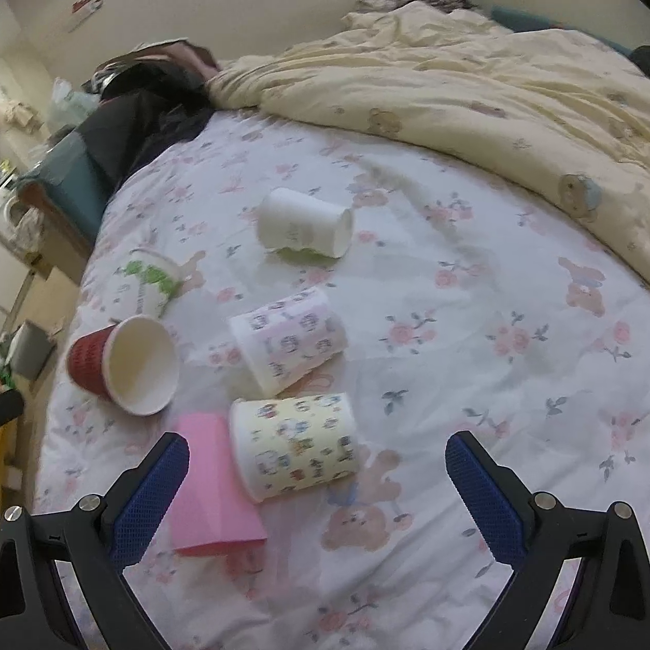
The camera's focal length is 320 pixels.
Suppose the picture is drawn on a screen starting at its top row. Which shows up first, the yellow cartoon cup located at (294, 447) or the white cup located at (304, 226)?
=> the white cup
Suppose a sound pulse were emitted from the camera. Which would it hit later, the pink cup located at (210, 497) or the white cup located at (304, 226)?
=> the white cup
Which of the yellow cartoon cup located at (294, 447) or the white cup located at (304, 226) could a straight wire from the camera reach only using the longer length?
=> the white cup
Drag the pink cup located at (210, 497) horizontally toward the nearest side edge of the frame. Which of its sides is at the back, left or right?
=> right
